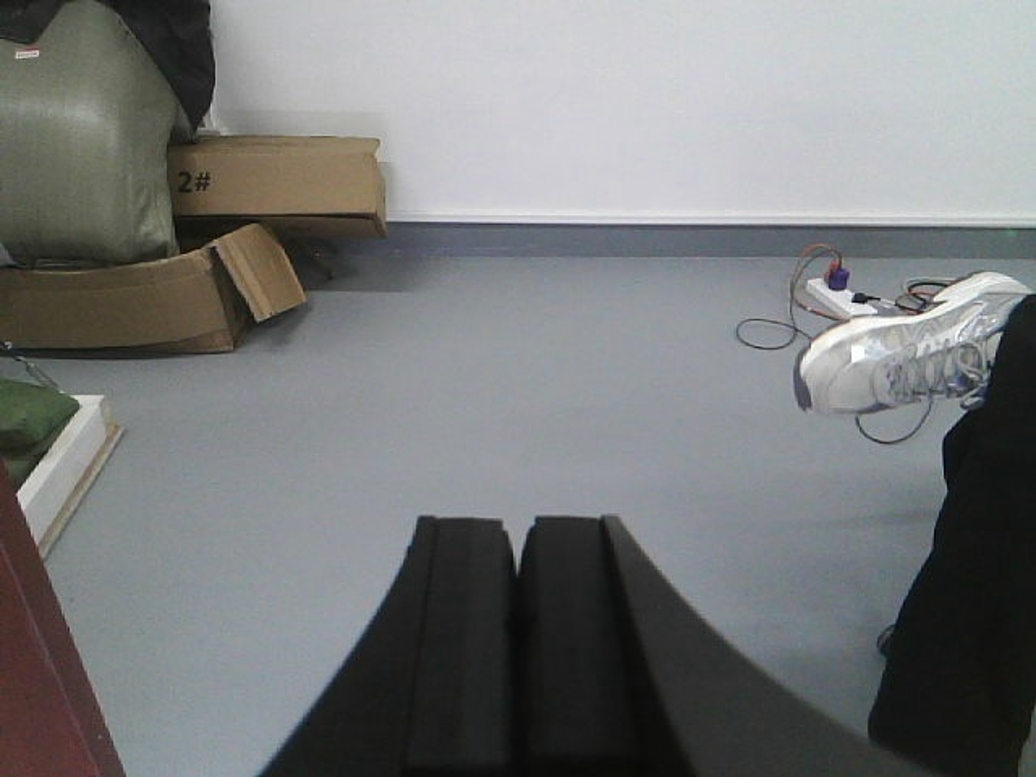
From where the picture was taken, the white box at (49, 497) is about 1380 mm away.
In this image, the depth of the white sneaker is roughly 840 mm.
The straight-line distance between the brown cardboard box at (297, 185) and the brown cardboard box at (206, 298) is 367 mm.
